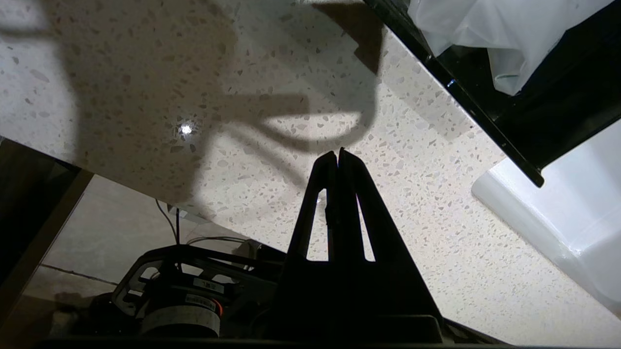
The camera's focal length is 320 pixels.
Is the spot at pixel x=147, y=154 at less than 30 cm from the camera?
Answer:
Yep.
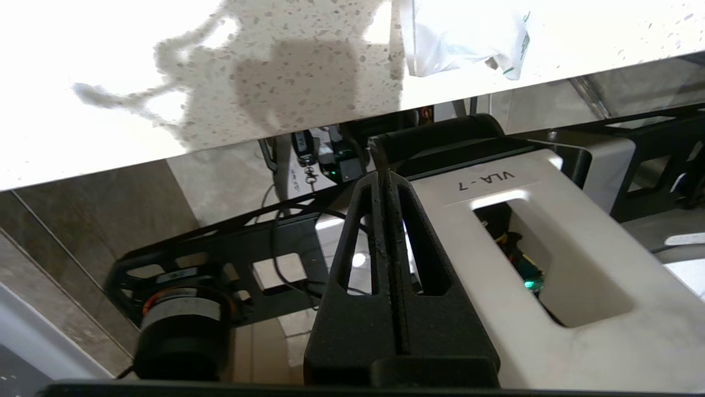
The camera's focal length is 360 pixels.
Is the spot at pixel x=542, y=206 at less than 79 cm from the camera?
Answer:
Yep.
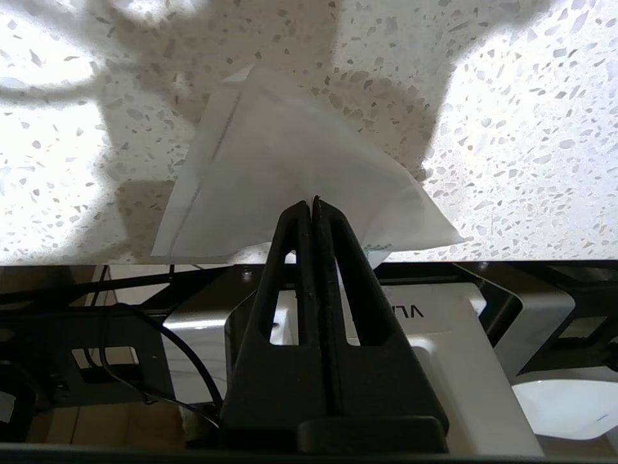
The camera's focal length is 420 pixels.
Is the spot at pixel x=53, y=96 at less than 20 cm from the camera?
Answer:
Yep.
